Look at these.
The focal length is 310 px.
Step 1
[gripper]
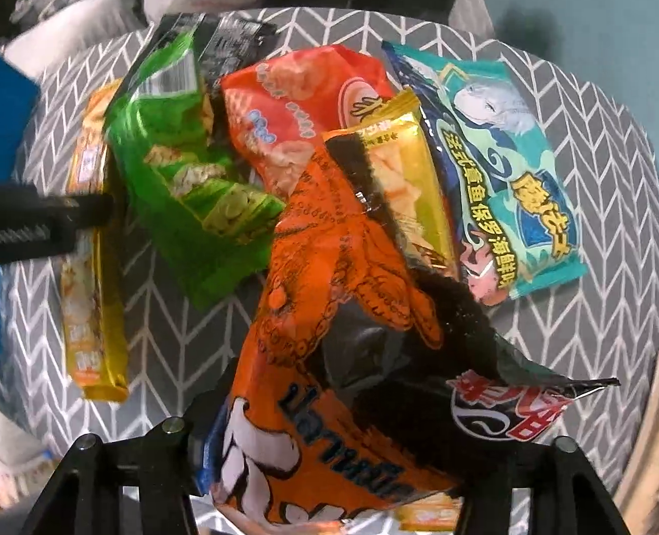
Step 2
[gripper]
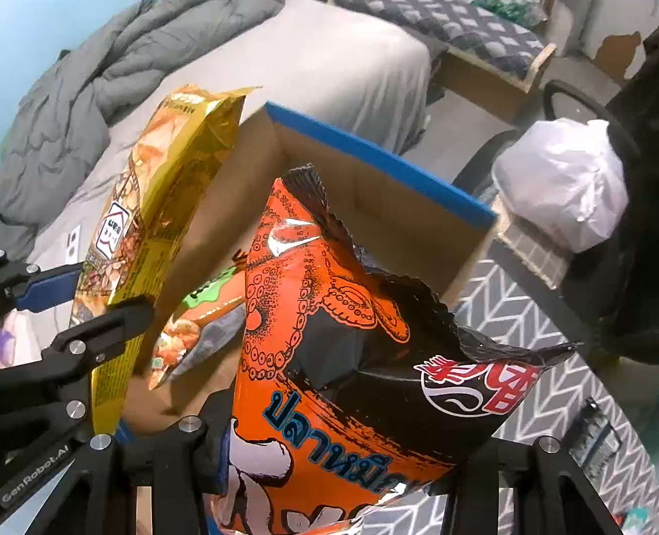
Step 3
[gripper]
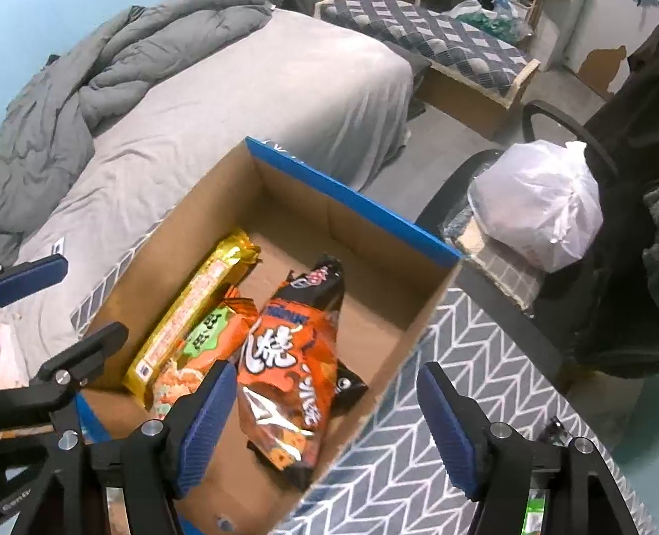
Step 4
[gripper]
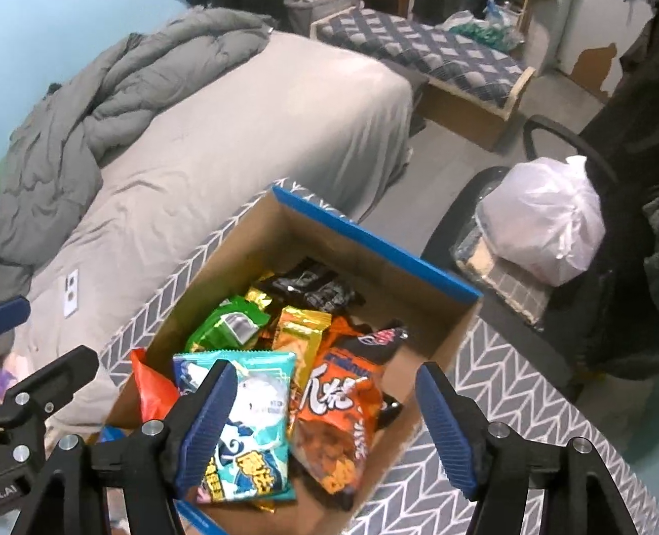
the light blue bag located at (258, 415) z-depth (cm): 23.1
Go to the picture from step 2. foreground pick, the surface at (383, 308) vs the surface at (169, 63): surface at (383, 308)
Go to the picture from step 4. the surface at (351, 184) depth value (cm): 107.1
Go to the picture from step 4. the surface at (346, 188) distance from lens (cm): 106.3
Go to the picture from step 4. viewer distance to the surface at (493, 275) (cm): 53.9
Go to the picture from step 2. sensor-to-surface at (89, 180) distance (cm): 80.9
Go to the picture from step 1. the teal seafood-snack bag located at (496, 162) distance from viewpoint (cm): 14.2
